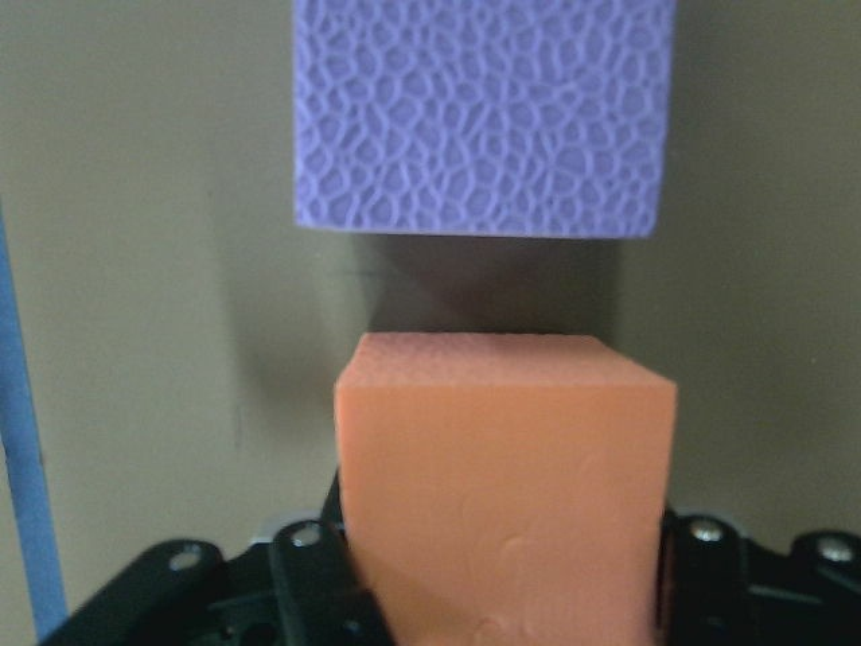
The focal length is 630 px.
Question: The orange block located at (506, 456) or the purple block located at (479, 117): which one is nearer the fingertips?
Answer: The orange block.

